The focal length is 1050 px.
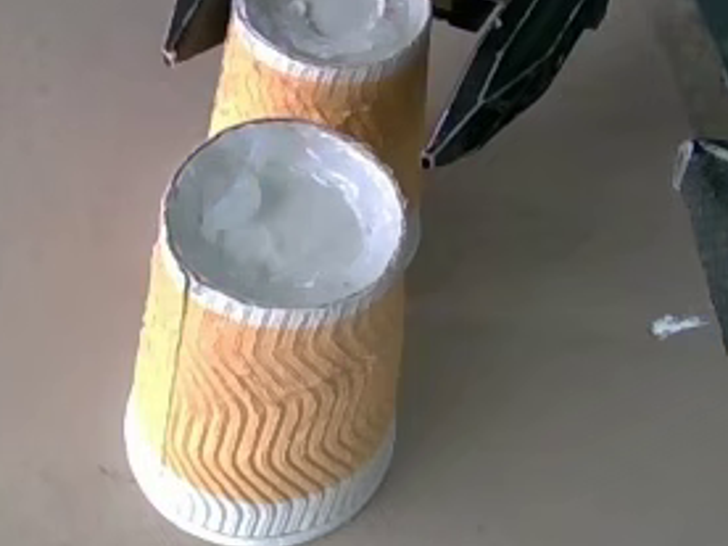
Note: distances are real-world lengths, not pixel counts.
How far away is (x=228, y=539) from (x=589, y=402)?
10.3 cm

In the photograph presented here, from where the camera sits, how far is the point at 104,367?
0.909ft

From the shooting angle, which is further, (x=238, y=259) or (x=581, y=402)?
(x=581, y=402)

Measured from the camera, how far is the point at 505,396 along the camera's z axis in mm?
289

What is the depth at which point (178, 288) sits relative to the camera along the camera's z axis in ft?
0.684

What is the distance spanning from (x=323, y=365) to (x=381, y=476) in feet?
0.204

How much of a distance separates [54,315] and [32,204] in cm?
4.2

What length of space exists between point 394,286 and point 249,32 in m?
0.077

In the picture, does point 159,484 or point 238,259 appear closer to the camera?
point 238,259

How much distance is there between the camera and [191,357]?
21.9 centimetres

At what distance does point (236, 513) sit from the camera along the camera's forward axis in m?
0.251

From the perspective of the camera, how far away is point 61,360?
0.907 feet

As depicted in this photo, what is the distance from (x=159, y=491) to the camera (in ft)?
0.842

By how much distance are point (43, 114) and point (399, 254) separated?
0.559 feet

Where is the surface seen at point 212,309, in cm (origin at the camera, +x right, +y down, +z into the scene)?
(-3.1, 0.7, 20.6)

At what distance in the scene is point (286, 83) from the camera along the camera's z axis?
25.2 centimetres

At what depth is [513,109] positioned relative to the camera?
10.63 inches

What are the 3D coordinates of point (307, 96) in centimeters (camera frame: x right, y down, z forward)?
(-1.4, -4.4, 25.3)

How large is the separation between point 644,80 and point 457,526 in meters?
0.185

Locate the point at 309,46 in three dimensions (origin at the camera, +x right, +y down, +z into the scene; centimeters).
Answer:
(-1.4, -5.5, 25.0)

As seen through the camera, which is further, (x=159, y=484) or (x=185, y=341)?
(x=159, y=484)
